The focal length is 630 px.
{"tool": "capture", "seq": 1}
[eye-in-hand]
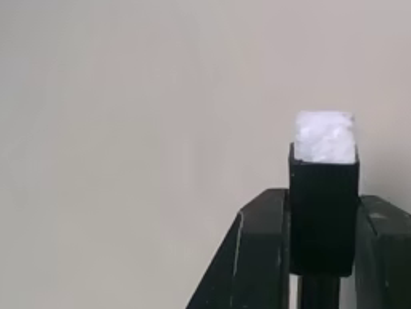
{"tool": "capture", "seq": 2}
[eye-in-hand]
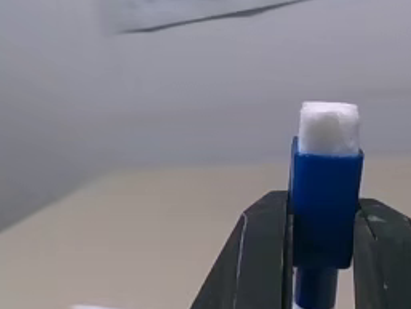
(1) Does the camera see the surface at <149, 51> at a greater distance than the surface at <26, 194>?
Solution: no
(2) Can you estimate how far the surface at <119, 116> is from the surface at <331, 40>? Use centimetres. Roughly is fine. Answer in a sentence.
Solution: The surface at <119, 116> lies at a distance from the surface at <331, 40> of about 61 centimetres.
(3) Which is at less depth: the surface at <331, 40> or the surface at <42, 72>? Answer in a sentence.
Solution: Between the surface at <331, 40> and the surface at <42, 72>, the one more in the foreground is the surface at <331, 40>.
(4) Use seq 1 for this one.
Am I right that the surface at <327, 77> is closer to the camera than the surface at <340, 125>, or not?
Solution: no
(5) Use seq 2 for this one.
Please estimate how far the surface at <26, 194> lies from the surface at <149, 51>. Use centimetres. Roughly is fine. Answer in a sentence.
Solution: The surface at <149, 51> lies at a distance from the surface at <26, 194> of about 66 centimetres.
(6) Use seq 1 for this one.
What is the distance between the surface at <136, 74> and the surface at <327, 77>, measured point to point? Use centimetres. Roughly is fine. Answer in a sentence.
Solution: Measured point to point, the surface at <136, 74> and the surface at <327, 77> are 6 centimetres apart.
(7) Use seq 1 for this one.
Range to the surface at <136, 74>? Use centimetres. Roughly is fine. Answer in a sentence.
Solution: The estimated depth of the surface at <136, 74> from the camera is 19 centimetres.
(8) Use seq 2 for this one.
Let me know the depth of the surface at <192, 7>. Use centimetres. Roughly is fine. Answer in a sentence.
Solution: The camera sees the surface at <192, 7> at a depth of 147 centimetres.
